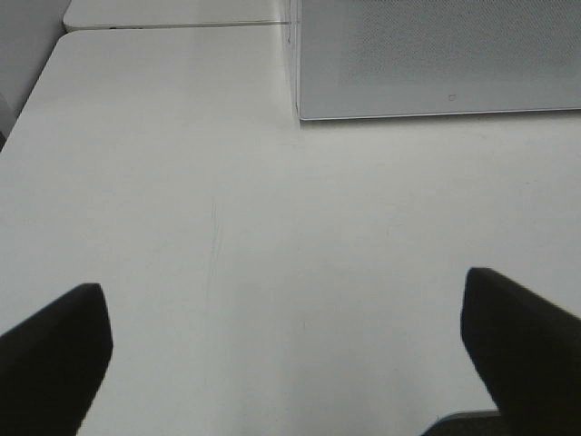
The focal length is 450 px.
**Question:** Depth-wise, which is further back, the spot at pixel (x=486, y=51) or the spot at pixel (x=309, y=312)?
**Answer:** The spot at pixel (x=486, y=51).

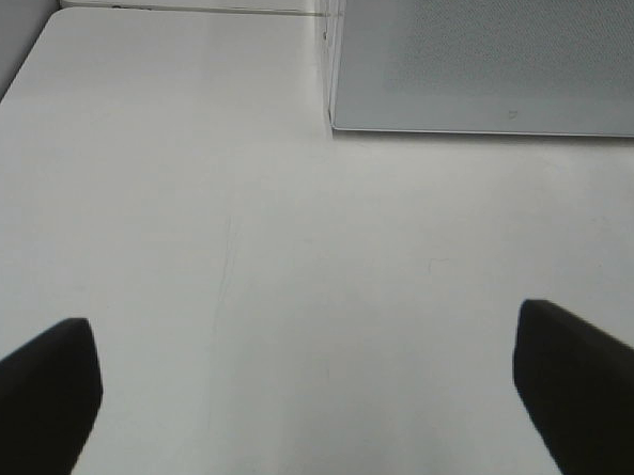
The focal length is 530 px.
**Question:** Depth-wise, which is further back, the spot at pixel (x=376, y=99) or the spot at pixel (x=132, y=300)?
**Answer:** The spot at pixel (x=376, y=99).

